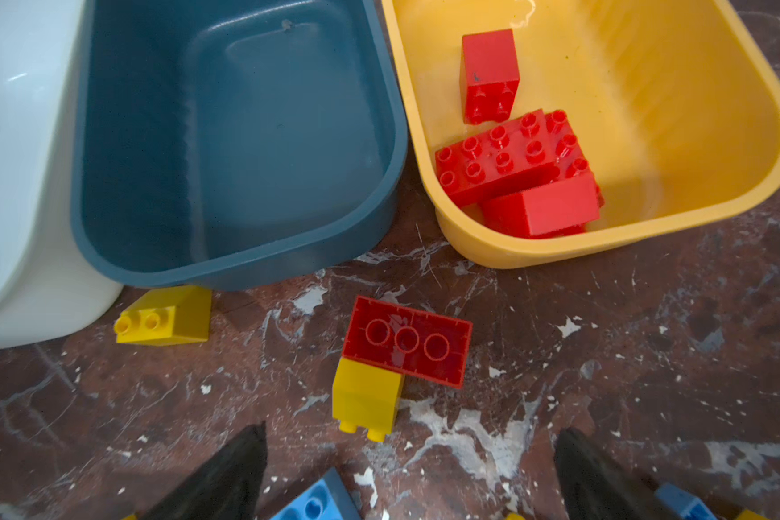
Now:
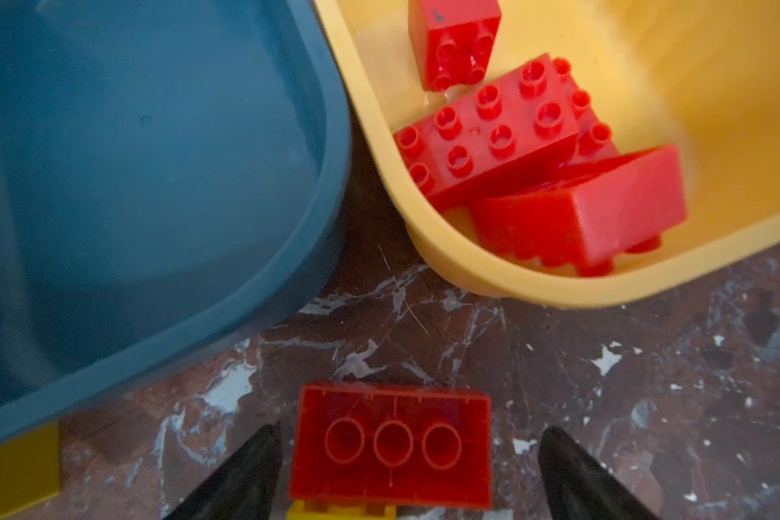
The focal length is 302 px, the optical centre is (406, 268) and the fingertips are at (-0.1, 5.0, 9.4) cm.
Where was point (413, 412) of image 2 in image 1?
[421, 324]
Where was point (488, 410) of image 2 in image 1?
[469, 331]
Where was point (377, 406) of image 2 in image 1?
[400, 316]
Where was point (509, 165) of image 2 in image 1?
[506, 178]
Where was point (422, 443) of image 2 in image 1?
[424, 342]
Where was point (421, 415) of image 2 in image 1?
[426, 326]
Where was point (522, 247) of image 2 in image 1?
[504, 228]
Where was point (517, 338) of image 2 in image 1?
[503, 301]
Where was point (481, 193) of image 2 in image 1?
[488, 195]
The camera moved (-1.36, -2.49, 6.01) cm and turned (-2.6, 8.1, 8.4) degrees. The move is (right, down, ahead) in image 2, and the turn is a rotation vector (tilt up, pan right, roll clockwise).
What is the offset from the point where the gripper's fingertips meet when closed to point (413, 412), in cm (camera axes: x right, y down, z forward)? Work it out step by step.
In image 1: (421, 324)
Lens distortion: small
Corrected for the turn = (421, 324) rotated by (2.6, -8.1, -8.4) degrees = (385, 310)
Shift in y = 310 - 412 = -102 px
Pixels from centre = 310 - 268 = 42 px
Depth = (focal length · move down - pixels from centre · move ahead) / shift = (302 · (-2.49) - 42 · 6.01) / (-102) = (-751.98 - 252.42) / (-102) = -1004.4 / (-102) = 9.8 cm
Right of the camera ≈ 0.2 cm
Down from the camera ≈ 4.4 cm
From the fingertips = (right, down, depth) - fingertips = (0.2, 4.4, 9.8) - (-0.1, 5.0, 9.4) = (0.3, -0.6, 0.4) cm
Between the fingers? maybe
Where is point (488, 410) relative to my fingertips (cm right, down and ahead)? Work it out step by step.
In image 1: (469, 331)
Lens distortion: small
Corrected for the turn = (469, 331) rotated by (2.6, -8.1, -8.4) degrees = (433, 309)
Shift in y = 309 - 410 = -101 px
Pixels from centre = 309 - 268 = 41 px
Depth = (focal length · move down - pixels from centre · move ahead) / shift = (302 · (-2.49) - 41 · 6.01) / (-101) = (-751.98 - 246.41) / (-101) = -998.39 / (-101) = 9.9 cm
Right of the camera ≈ 2.7 cm
Down from the camera ≈ 4.3 cm
From the fingertips = (right, down, depth) - fingertips = (2.7, 4.3, 9.9) - (-0.1, 5.0, 9.4) = (2.8, -0.7, 0.5) cm
Between the fingers? maybe
